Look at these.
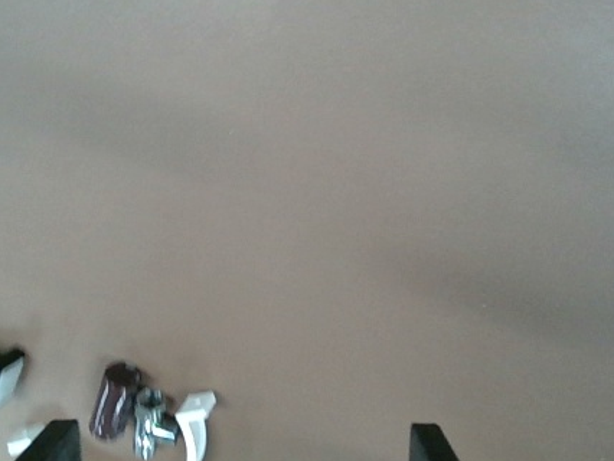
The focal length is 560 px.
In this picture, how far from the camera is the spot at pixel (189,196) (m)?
Approximately 0.383 meters
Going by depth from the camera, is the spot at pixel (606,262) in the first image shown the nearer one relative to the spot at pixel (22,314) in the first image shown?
Yes
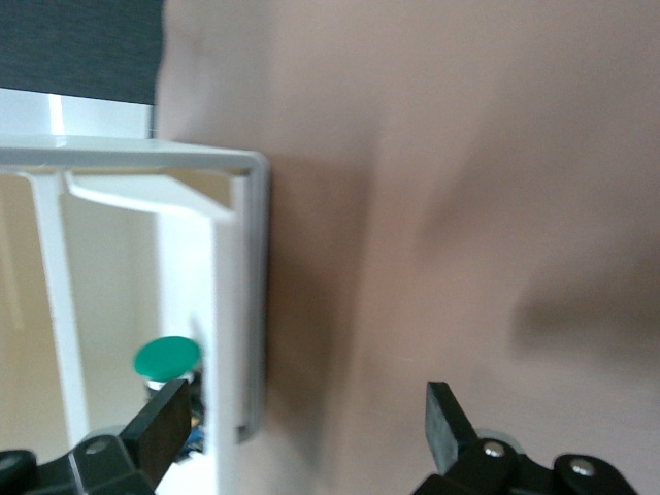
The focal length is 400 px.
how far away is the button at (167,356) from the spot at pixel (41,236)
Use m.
Approximately 0.130 meters
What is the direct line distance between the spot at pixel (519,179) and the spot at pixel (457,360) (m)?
Approximately 0.088 meters
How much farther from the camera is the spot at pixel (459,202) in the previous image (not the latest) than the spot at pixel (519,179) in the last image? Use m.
0.200 meters
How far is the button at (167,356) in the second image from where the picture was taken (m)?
Approximately 0.330 meters
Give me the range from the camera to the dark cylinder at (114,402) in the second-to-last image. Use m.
Approximately 0.427 meters
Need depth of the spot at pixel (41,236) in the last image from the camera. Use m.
Approximately 0.264 meters
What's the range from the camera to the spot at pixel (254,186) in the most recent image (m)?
Approximately 0.332 meters
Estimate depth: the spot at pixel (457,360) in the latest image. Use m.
Approximately 0.191 meters
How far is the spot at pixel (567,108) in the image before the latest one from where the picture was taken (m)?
Approximately 0.329 meters
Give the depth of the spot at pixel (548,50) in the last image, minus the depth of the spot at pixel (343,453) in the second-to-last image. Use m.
-0.297 meters
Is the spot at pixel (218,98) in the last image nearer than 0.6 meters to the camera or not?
Yes
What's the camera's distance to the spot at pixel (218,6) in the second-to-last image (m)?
Approximately 0.336 meters
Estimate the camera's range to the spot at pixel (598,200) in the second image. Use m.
Approximately 0.135 meters
